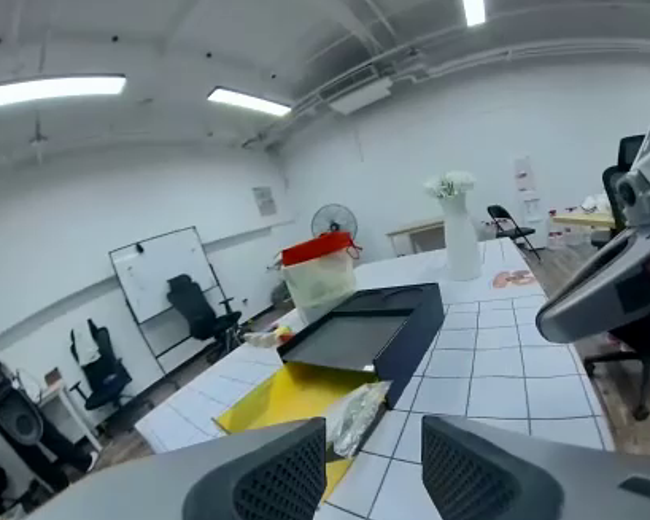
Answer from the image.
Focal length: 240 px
### what is distance of the point at (175, 223) to the camera
Measure in feet. Use a full sentence.
Measured from the camera, the point at (175, 223) is 11 feet away.

### What's the depth of the point at (231, 291) in this frame, in feet? Use a full sentence.
The point at (231, 291) sits 12 feet from the camera.

### How far into the scene is the point at (275, 110), counting from the camera, in feet? Use a full sentence.
The depth of the point at (275, 110) is 11 feet.

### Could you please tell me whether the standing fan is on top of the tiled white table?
No, the fan stands in the background near the wall.

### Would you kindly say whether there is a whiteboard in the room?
Yes, there is.

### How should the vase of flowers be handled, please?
Please grip the vase gently around its body and keep it upright so that the flowers stay in place.

